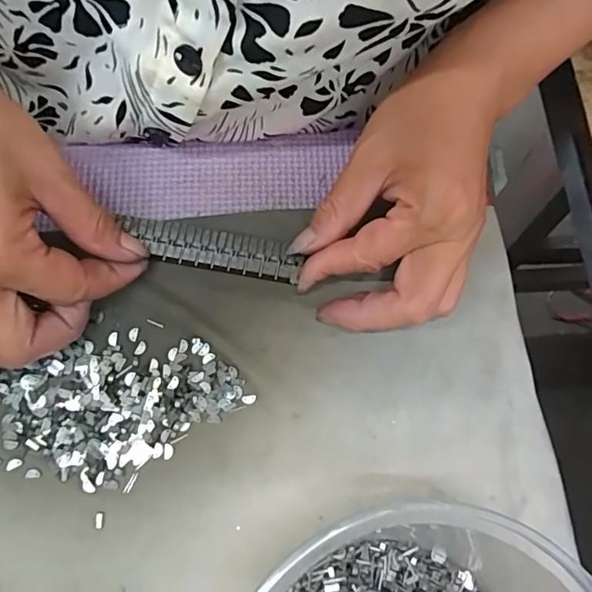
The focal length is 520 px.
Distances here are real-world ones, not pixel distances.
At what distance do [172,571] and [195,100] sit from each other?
0.203 m

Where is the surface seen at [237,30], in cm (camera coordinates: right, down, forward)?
(-2.2, -10.2, 19.9)

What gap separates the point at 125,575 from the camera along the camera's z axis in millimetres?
221

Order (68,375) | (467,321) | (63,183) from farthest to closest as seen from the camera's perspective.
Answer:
1. (467,321)
2. (68,375)
3. (63,183)

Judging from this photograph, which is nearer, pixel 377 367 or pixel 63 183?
pixel 63 183

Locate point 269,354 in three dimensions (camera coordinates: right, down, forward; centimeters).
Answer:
(-1.3, 2.8, 25.2)

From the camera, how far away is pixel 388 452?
0.796ft

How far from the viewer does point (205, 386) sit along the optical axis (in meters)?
0.243

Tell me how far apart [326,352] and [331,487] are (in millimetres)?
62

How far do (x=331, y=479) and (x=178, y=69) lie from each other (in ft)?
0.628

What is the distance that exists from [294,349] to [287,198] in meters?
0.083

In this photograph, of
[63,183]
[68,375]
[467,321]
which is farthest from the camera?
[467,321]

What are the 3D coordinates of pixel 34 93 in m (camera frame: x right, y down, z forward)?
(-0.139, -0.108, 0.277)

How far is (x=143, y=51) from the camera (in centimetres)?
21.8

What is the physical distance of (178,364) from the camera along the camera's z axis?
9.72 inches

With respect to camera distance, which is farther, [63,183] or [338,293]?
[338,293]

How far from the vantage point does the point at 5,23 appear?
221 millimetres

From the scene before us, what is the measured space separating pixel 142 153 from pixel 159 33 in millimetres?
82

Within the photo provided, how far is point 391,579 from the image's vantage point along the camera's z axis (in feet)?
0.723

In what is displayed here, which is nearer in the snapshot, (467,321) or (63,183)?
(63,183)

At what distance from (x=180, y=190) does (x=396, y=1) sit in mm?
146

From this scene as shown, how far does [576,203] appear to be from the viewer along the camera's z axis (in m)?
0.324

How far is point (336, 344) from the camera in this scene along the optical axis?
10.14 inches
